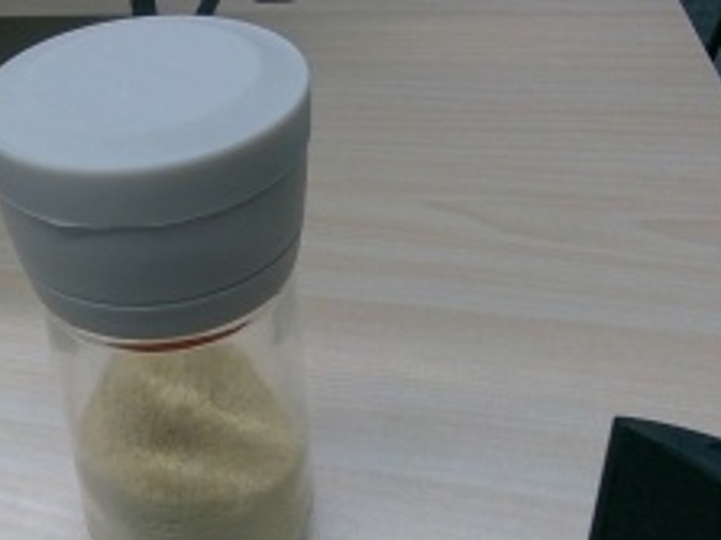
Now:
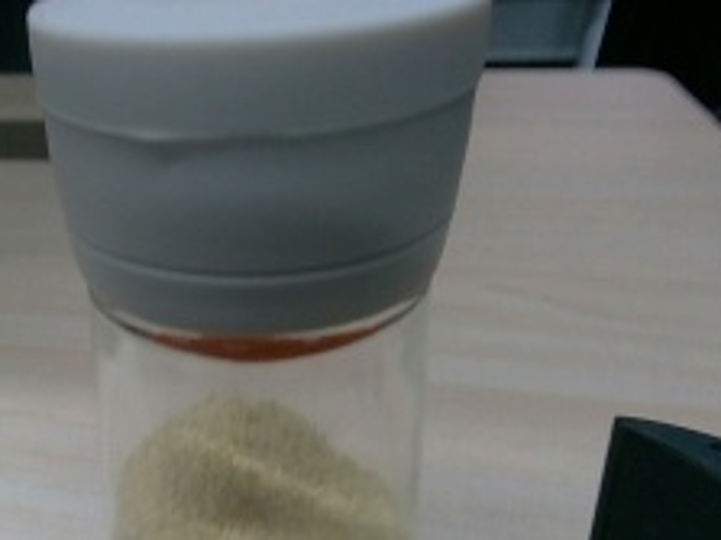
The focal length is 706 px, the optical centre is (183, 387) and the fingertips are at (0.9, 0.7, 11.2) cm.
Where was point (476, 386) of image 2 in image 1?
[401, 303]
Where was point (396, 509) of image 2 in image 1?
[291, 431]
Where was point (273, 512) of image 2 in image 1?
[196, 438]
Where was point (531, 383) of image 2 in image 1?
[450, 300]
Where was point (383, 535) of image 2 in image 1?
[279, 451]
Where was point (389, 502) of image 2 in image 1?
[287, 426]
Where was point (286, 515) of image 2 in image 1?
[206, 440]
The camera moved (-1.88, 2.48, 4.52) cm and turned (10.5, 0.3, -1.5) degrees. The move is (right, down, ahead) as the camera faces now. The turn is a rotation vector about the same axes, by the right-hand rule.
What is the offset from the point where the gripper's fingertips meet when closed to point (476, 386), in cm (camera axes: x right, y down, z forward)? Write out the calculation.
Match in image 1: (401, 303)
Lens distortion: small
Corrected for the turn = (401, 303) rotated by (-10.5, -0.3, 1.5) degrees = (396, 439)
Disparity in x = 396 - 476 = -80 px
Pixels from centre = 396 - 183 = 213 px
Depth = (focal length * move right - pixels from centre * move ahead) / disparity = (706 * (-1.88) - 213 * 4.52) / (-80) = (-1327.28 - 962.76) / (-80) = -2290.04 / (-80) = 28.6 cm
Right of the camera = (x - centre x) * depth / focal length = (476 - 183) * 28.6 / 706 = 11.9 cm
Down from the camera = (y - centre y) * depth / focal length = (386 - 387) * 28.6 / 706 = 0.0 cm
From the fingertips = (right, down, depth) - fingertips = (11.9, 0.0, 28.6) - (0.9, 0.7, 11.2) = (11.0, -0.7, 17.4) cm
Between the fingers? no
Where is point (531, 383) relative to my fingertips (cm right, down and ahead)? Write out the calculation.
Match in image 1: (450, 300)
Lens distortion: small
Corrected for the turn = (450, 300) rotated by (-10.5, -0.3, 1.5) degrees = (445, 437)
Disparity in x = 445 - 531 = -86 px
Pixels from centre = 445 - 183 = 262 px
Depth = (focal length * move right - pixels from centre * move ahead) / disparity = (706 * (-1.88) - 262 * 4.52) / (-86) = (-1327.28 - 1184.24) / (-86) = -2511.52 / (-86) = 29.2 cm
Right of the camera = (x - centre x) * depth / focal length = (531 - 183) * 29.2 / 706 = 14.4 cm
Down from the camera = (y - centre y) * depth / focal length = (383 - 387) * 29.2 / 706 = -0.2 cm
From the fingertips = (right, down, depth) - fingertips = (14.4, -0.2, 29.2) - (0.9, 0.7, 11.2) = (13.5, -0.9, 18.0) cm
Between the fingers? no
